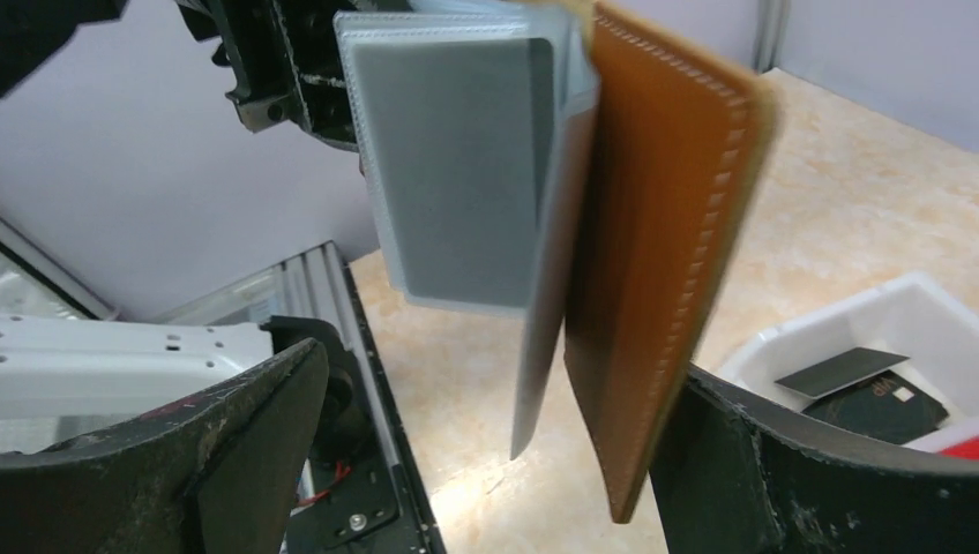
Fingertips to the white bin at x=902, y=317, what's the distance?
16.9 in
